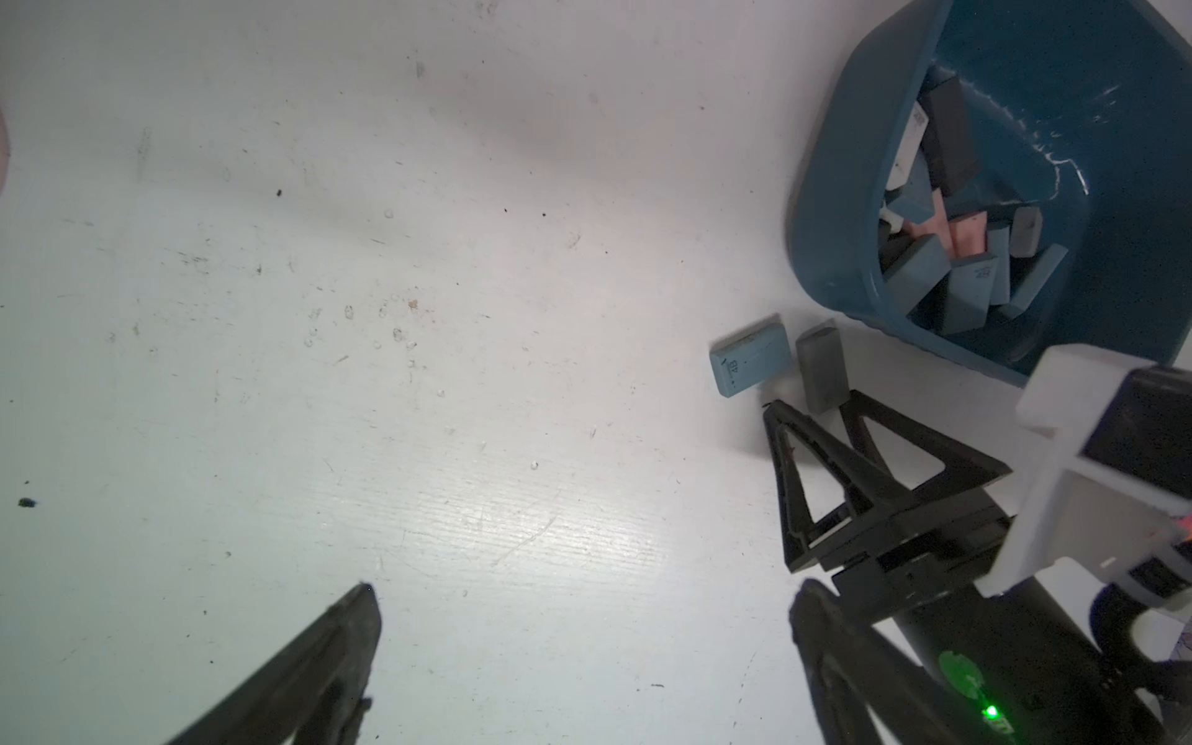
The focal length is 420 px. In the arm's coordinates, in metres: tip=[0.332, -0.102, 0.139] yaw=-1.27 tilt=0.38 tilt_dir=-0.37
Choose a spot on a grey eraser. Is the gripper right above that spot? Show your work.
Grey eraser: at (817, 347)
Spot straight below the gripper: (529, 426)
Error right in the image ≈ 0.172 m
Error up in the image ≈ 0.034 m
Image right, in the arm's axes = (cos(yaw), sin(yaw)) = (cos(-1.27), sin(-1.27)) = (0.296, -0.955)
Image up, in the arm's axes = (-sin(yaw), cos(yaw)) = (0.955, 0.296)
Move = error right × image right + error up × image up = 0.172 × (0.296, -0.955) + 0.034 × (0.955, 0.296) = (0.083, -0.154) m
Goal = tip + move = (0.332, -0.102) + (0.083, -0.154) = (0.415, -0.256) m
Distance to move = √(0.083² + (-0.154)²) = 0.175 m
Lined up (within 0.02 m)? 0.175 ≥ 0.02, so no
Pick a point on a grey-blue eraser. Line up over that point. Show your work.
Grey-blue eraser: at (921, 267)
Spot straight below the gripper: (529, 426)
Error right in the image ≈ 0.221 m
Error up in the image ≈ 0.077 m
Image right, in the arm's axes = (cos(yaw), sin(yaw)) = (cos(-1.27), sin(-1.27)) = (0.296, -0.955)
Image up, in the arm's axes = (-sin(yaw), cos(yaw)) = (0.955, 0.296)
Move = error right × image right + error up × image up = 0.221 × (0.296, -0.955) + 0.077 × (0.955, 0.296) = (0.139, -0.188) m
Goal = tip + move = (0.332, -0.102) + (0.139, -0.188) = (0.471, -0.290) m
Distance to move = √(0.139² + (-0.188)²) = 0.234 m
Lined up already (within 0.02 m)? 0.234 ≥ 0.02, so no
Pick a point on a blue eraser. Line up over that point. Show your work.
Blue eraser: at (751, 358)
Spot straight below the gripper: (529, 426)
Error right in the image ≈ 0.124 m
Error up in the image ≈ 0.031 m
Image right, in the arm's axes = (cos(yaw), sin(yaw)) = (cos(-1.27), sin(-1.27)) = (0.296, -0.955)
Image up, in the arm's axes = (-sin(yaw), cos(yaw)) = (0.955, 0.296)
Move = error right × image right + error up × image up = 0.124 × (0.296, -0.955) + 0.031 × (0.955, 0.296) = (0.066, -0.109) m
Goal = tip + move = (0.332, -0.102) + (0.066, -0.109) = (0.398, -0.211) m
Distance to move = √(0.066² + (-0.109)²) = 0.127 m
Lined up already (within 0.02 m)? 0.127 ≥ 0.02, so no
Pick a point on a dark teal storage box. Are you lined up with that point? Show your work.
Dark teal storage box: at (1074, 73)
Spot straight below the gripper: (529, 426)
Error right in the image ≈ 0.283 m
Error up in the image ≈ 0.170 m
Image right, in the arm's axes = (cos(yaw), sin(yaw)) = (cos(-1.27), sin(-1.27)) = (0.296, -0.955)
Image up, in the arm's axes = (-sin(yaw), cos(yaw)) = (0.955, 0.296)
Move = error right × image right + error up × image up = 0.283 × (0.296, -0.955) + 0.170 × (0.955, 0.296) = (0.246, -0.220) m
Goal = tip + move = (0.332, -0.102) + (0.246, -0.220) = (0.578, -0.322) m
Distance to move = √(0.246² + (-0.220)²) = 0.330 m
Lined up (within 0.02 m)? 0.330 ≥ 0.02, so no
